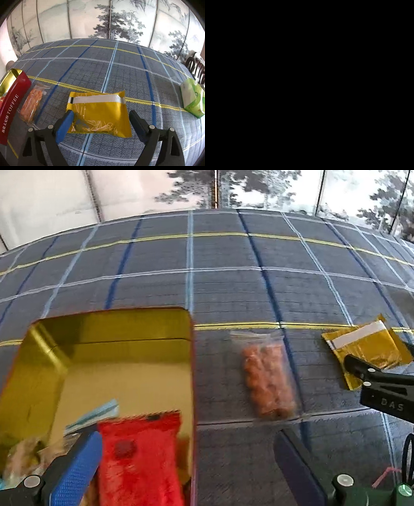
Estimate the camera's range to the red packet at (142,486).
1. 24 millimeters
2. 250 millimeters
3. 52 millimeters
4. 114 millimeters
4.
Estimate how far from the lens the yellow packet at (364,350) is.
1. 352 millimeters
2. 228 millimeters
2.
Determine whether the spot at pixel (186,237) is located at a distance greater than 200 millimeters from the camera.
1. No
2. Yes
2.
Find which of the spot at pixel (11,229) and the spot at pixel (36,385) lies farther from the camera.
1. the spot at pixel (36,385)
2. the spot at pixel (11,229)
2.
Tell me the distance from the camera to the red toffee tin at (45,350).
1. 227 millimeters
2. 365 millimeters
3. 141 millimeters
1.
